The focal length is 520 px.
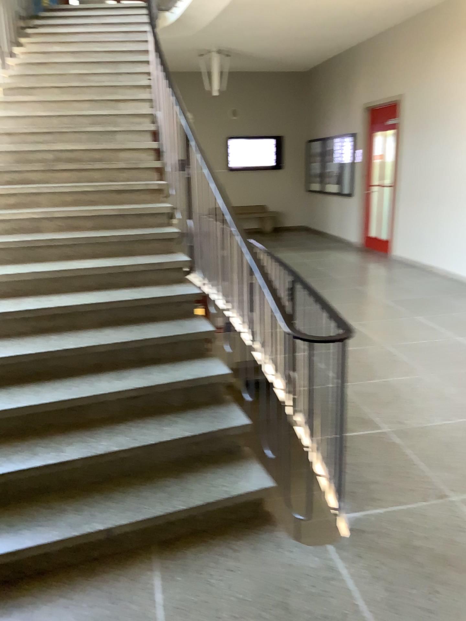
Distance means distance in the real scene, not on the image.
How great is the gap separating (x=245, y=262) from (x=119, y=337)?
0.92 meters

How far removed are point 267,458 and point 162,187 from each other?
2349 mm

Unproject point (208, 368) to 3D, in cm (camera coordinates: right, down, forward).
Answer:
(-13, 36, 288)

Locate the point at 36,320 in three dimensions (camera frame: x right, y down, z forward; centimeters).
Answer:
(-114, 10, 301)

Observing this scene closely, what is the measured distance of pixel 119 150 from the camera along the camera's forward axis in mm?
4449

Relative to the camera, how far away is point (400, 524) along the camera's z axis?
2.26 m

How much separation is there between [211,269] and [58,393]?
3.80 ft

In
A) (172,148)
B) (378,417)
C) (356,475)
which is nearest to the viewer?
(356,475)

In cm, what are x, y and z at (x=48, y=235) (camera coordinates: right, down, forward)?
(-130, -49, 368)

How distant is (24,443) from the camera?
244 centimetres

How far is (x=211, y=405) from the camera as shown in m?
2.74

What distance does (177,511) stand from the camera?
2.20 metres

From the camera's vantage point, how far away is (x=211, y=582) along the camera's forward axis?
1994 millimetres

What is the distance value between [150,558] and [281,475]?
2.15 feet

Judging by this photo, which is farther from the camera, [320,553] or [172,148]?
[172,148]

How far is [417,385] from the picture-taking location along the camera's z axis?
142 inches

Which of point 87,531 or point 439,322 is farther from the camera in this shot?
point 439,322

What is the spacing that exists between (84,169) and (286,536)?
330 cm

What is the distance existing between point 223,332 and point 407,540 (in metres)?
1.46

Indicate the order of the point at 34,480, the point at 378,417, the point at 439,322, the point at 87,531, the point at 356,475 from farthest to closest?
the point at 439,322 → the point at 378,417 → the point at 356,475 → the point at 34,480 → the point at 87,531

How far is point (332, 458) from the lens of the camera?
2.30m

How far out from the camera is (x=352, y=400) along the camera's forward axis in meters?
3.40
